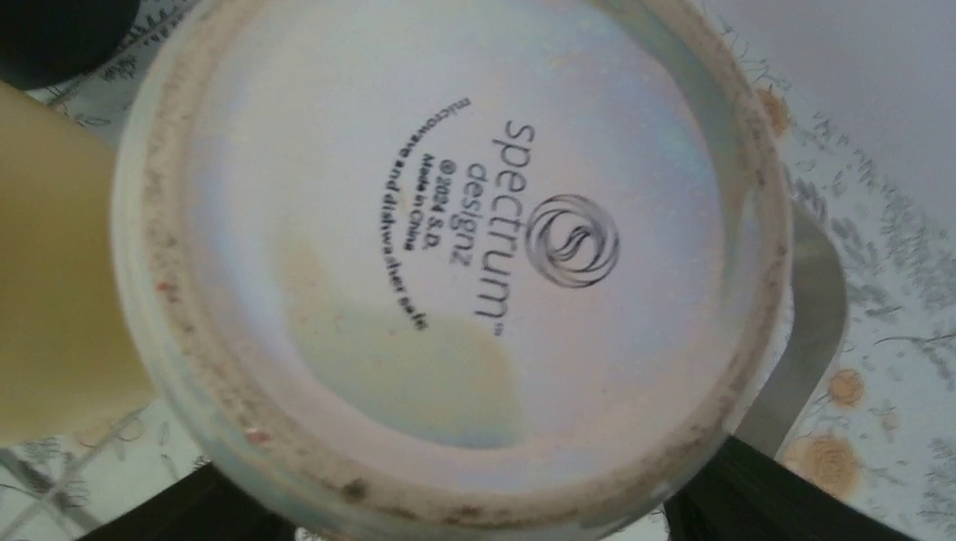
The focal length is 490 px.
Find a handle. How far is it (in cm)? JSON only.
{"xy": [817, 281], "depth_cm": 10.7}
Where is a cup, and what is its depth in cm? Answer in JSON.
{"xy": [452, 228], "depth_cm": 6.1}
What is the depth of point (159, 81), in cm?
5.4
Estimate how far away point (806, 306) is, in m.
0.108
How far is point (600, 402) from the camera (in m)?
0.061
